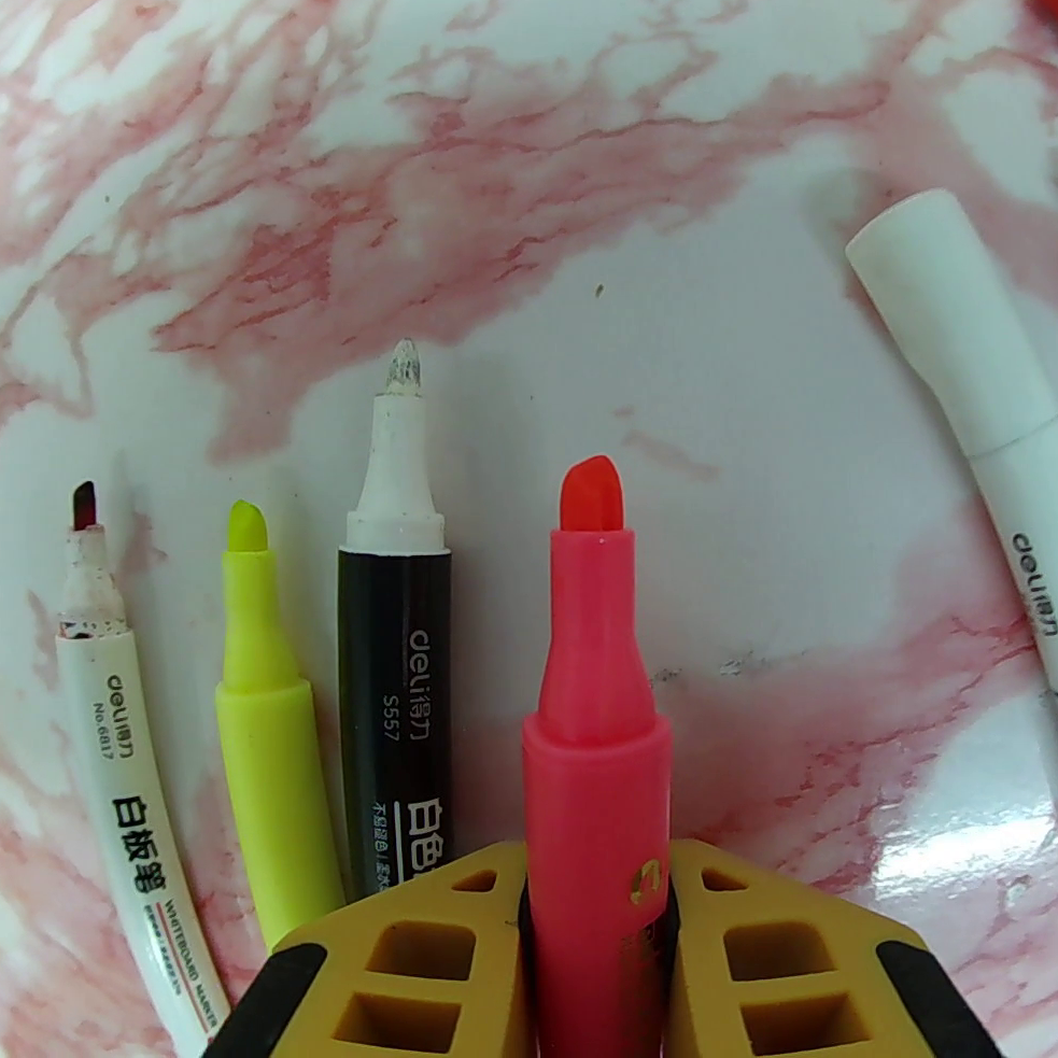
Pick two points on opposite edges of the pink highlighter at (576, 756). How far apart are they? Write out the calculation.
True size: about 1.4 cm
Opposite edges: (523, 756), (672, 756)
Apparent size = 672 - 523 = 149 px
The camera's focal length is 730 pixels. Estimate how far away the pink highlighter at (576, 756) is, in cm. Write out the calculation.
Depth = focal length * true size / apparent size = 730 * 1.4 / 149 = 6.9 cm
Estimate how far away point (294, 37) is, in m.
0.101
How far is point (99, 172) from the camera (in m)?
0.108
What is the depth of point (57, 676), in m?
0.111
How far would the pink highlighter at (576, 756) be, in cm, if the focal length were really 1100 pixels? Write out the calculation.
Depth = focal length * true size / apparent size = 1100 * 1.4 / 149 = 10.3 cm
